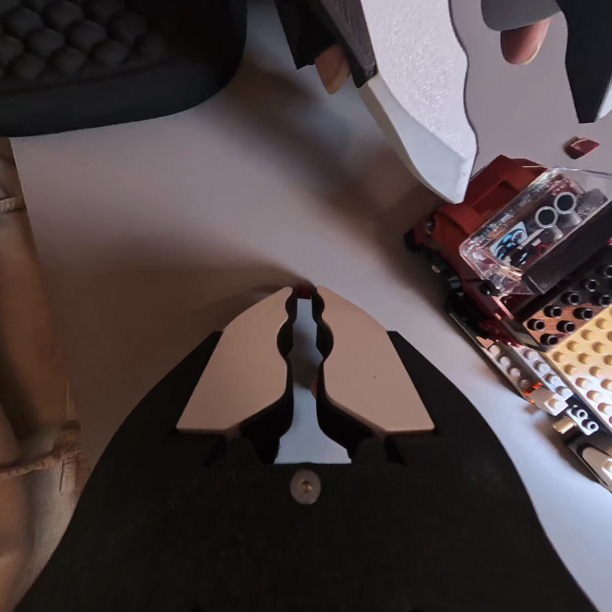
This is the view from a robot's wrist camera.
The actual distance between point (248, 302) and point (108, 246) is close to 0.090 metres.
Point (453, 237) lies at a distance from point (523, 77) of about 0.107 metres.
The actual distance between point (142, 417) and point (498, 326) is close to 0.141 metres.
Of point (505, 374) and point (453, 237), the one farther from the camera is point (505, 374).
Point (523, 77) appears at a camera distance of 0.132 metres.
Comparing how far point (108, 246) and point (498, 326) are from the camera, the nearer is point (498, 326).
